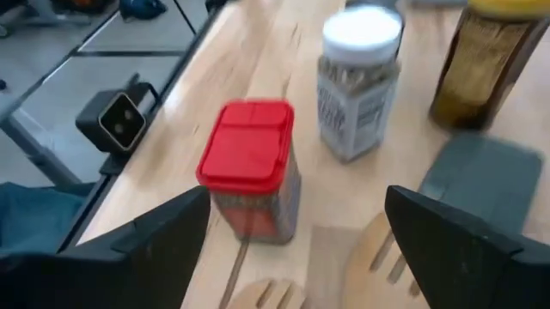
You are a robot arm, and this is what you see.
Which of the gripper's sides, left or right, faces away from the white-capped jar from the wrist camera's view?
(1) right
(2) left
2
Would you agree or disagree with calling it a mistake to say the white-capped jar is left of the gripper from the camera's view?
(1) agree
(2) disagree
1
